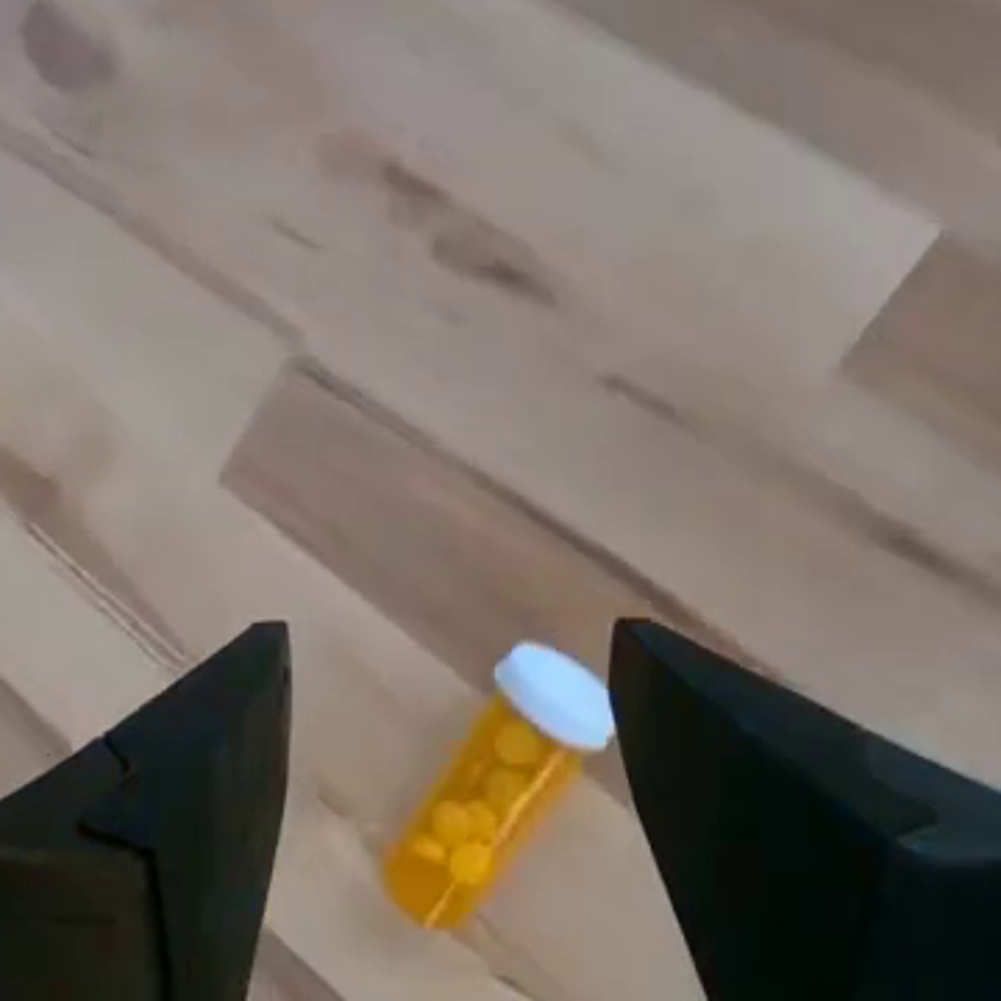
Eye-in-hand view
> The orange bottle @ (x=479, y=788) — real length?
around 6.9cm
> What's the minimum gripper opening that fits around the orange bottle @ (x=479, y=788)?
roughly 2.3cm
